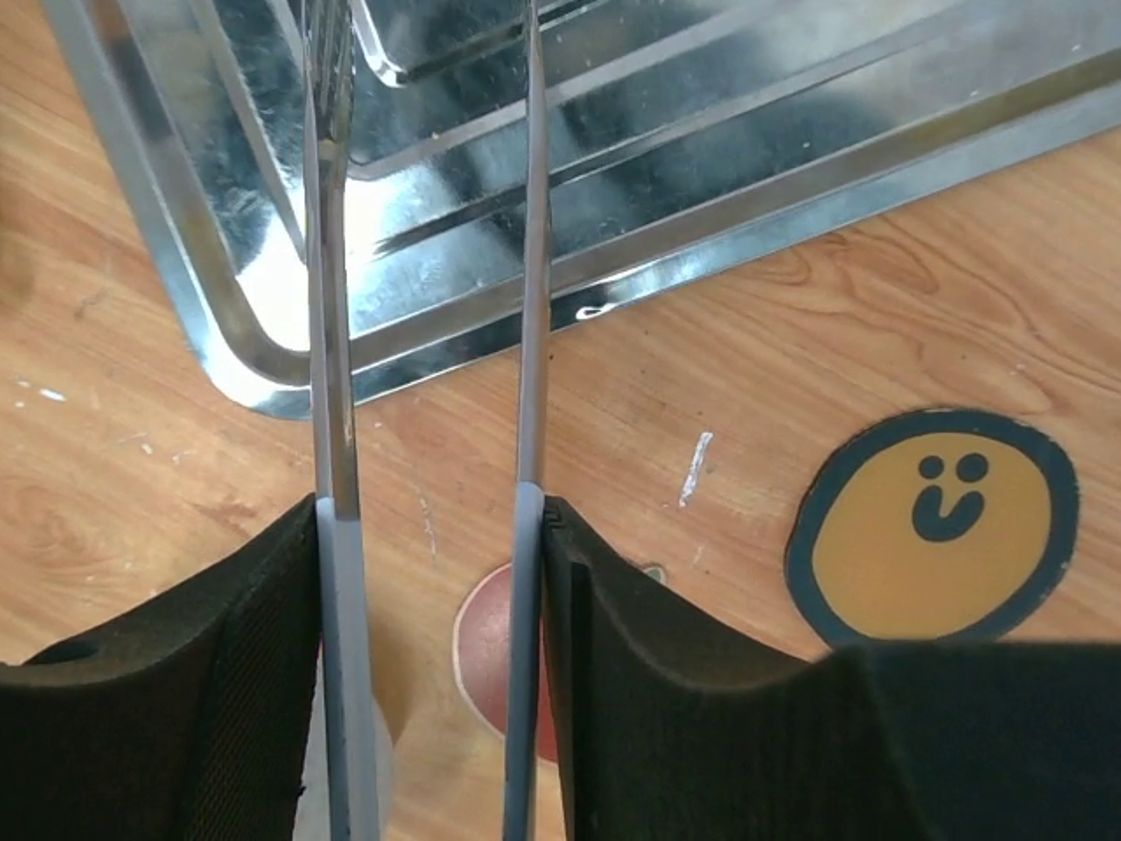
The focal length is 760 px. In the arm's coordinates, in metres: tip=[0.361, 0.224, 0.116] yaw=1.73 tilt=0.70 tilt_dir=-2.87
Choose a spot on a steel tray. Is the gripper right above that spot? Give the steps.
Steel tray: pixel (205, 298)
Where the gripper would land: (481, 423)
Gap right in the image ~ -0.088 m
Gap up in the image ~ 0.041 m
Image right, in the arm's axes = (cos(yaw), sin(yaw)) = (cos(1.73), sin(1.73)) = (-0.159, 0.987)
Image up, in the arm's axes = (-sin(yaw), cos(yaw)) = (-0.987, -0.159)
Move = gap right * image right + gap up * image up = -0.088 * (-0.159, 0.987) + 0.041 * (-0.987, -0.159) = (-0.026, -0.093) m
Goal = tip + move = (0.361, 0.224) + (-0.026, -0.093) = (0.335, 0.131) m
Length of the move = sqrt((-0.026)**2 + (-0.093)**2) = 0.097 m
Lined up (within 0.02 m)? 0.097 >= 0.02, so no
